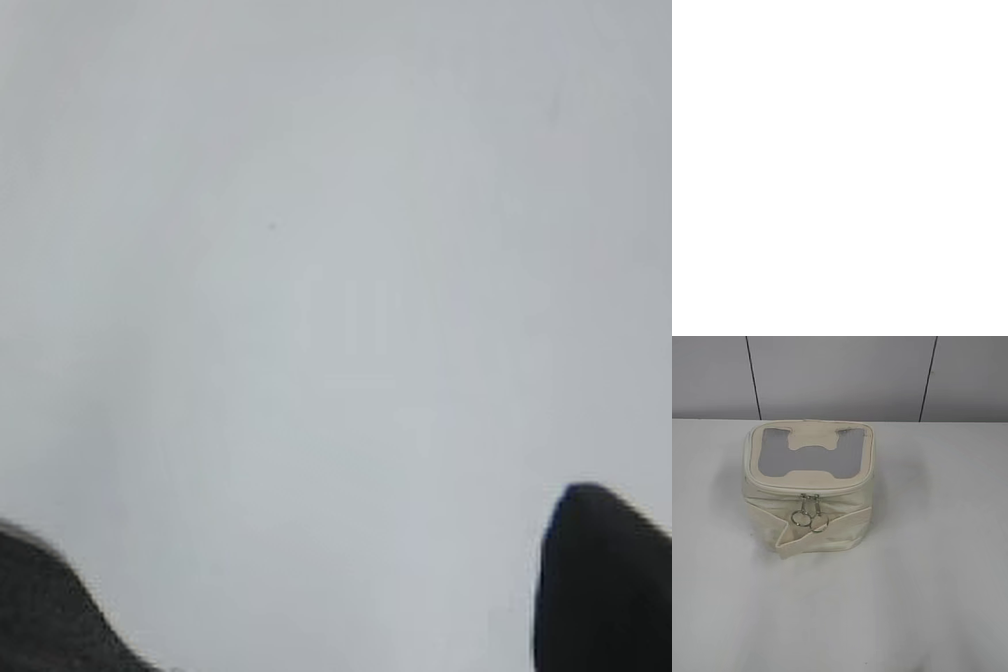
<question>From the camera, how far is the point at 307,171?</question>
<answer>409 mm.</answer>
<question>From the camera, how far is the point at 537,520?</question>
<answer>346 mm.</answer>
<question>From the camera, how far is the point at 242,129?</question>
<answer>419 mm.</answer>
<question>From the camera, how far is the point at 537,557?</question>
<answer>340 mm.</answer>
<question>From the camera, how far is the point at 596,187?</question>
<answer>403 mm.</answer>
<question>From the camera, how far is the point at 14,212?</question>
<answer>404 mm.</answer>
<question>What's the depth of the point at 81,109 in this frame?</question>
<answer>425 mm.</answer>
